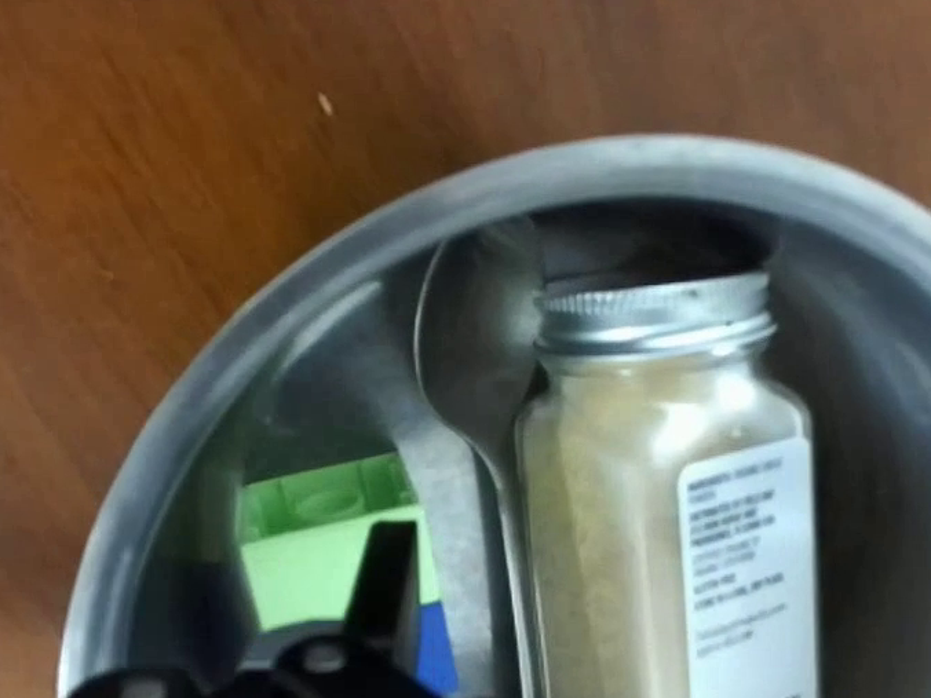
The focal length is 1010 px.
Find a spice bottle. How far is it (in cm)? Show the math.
Pixel: (660, 434)
Endpoints: (530, 543), (813, 522)
Apparent size = √((813 − 530)² + (543 − 522)²) = 284 px
Physical size ≈ 5.0 cm
Distance = focal length × physical size ÷ apparent size = 1010 × 5.0 ÷ 284 = 17.8 cm
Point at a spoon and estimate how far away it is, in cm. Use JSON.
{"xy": [477, 393], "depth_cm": 19.4}
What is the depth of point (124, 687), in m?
0.106
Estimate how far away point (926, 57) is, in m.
0.216
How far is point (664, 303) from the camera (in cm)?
16.5
